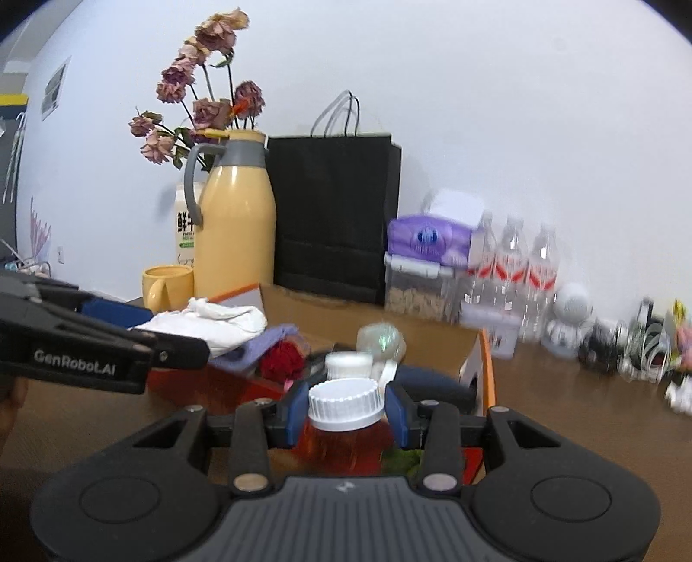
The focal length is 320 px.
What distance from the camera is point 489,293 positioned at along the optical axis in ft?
1.80

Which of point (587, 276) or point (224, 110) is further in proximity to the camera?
point (587, 276)

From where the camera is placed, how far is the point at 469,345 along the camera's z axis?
1.281 ft

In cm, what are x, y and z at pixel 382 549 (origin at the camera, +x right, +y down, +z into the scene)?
(0.5, 3.6, 3.9)

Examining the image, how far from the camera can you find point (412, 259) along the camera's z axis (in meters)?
0.49

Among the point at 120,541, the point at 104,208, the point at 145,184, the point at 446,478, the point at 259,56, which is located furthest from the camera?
the point at 104,208

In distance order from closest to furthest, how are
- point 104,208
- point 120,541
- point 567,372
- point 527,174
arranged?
point 120,541, point 567,372, point 527,174, point 104,208

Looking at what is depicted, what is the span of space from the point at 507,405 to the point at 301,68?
0.78 m

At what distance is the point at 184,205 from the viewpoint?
1.824ft

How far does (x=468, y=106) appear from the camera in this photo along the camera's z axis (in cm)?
50.4

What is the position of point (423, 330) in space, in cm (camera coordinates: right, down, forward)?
(9.8, 2.4, 40.6)

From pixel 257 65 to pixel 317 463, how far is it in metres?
0.85

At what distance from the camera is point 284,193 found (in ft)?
1.88

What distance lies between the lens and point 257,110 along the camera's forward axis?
1.564 ft

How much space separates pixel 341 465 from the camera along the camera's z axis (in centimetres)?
22.2

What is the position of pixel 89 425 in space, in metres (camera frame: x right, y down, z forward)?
(-0.248, 0.109, 0.221)

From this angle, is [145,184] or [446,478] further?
[145,184]

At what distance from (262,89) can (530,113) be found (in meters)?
0.61

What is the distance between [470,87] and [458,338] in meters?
0.50

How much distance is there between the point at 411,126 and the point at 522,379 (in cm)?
50.4

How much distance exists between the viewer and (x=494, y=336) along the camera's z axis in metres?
0.48

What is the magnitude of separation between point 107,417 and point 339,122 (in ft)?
2.16

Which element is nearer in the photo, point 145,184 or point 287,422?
point 287,422
